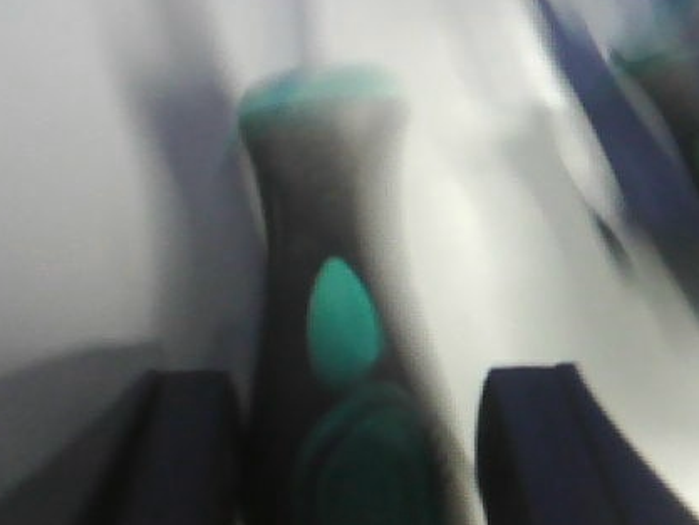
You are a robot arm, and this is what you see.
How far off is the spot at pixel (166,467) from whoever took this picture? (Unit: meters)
~0.093m
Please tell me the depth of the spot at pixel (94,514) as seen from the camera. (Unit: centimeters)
~8.2cm
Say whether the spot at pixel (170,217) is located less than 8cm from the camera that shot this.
no
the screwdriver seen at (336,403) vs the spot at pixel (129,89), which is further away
the spot at pixel (129,89)
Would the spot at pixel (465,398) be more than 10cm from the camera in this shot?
yes
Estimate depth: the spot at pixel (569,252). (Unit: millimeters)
~204mm
